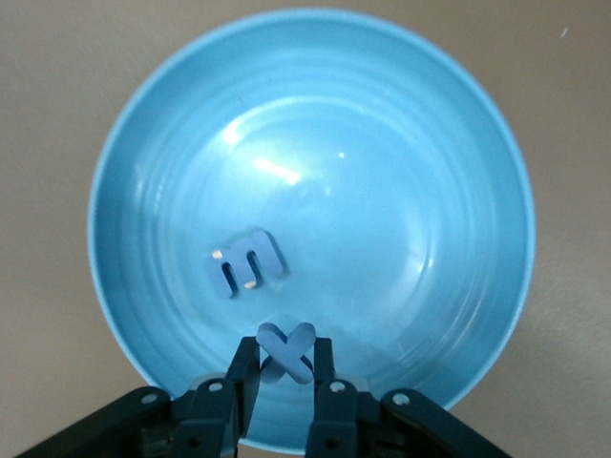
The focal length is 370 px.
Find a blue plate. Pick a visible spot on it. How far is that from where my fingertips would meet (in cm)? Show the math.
Where the fingertips would meet: pixel (285, 372), depth ≈ 16.4 cm
Blue plate: pixel (321, 129), depth ≈ 17.9 cm
Ahead = object depth - fingertip depth = 17.9 - 16.4 = 1.5 cm
Right of the fingertips ≈ 1.6 cm
Down from the fingertips ≈ -11.2 cm
Distance = √(ahead² + right² + down²) = √(1.5² + 1.6² + (-11.2)²) = 11.4 cm
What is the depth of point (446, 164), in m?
0.17
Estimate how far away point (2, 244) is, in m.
0.20
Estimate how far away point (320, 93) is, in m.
0.17
